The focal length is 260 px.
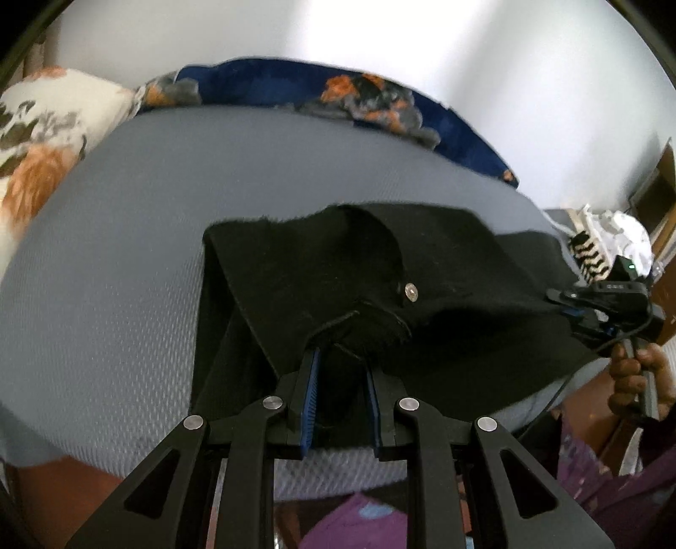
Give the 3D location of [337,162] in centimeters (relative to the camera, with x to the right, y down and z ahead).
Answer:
(-0.3, -19.2, 38.4)

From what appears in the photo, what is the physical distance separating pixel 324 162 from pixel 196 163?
192 millimetres

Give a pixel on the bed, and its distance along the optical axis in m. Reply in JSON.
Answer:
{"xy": [126, 253], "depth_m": 0.195}

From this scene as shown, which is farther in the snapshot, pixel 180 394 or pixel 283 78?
pixel 283 78

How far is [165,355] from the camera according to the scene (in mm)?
164

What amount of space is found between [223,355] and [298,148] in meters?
0.34

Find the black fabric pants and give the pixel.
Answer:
(422, 270)

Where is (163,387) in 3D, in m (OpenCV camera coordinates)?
(-0.131, 0.078, 0.151)

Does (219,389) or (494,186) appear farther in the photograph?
(494,186)

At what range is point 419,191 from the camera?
0.41m

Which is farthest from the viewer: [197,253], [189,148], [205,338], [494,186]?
[494,186]

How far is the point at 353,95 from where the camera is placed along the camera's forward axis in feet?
1.44

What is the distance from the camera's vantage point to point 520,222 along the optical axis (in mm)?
523

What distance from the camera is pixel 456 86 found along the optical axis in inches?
18.86

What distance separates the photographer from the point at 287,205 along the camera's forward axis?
29.5 centimetres

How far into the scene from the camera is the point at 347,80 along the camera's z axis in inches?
16.43

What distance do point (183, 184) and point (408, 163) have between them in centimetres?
40.1

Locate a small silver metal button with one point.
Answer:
(411, 291)

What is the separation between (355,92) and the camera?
434mm

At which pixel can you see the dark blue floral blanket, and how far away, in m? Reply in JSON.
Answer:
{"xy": [380, 101], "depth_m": 0.453}

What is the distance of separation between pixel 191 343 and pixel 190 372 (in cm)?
2.4
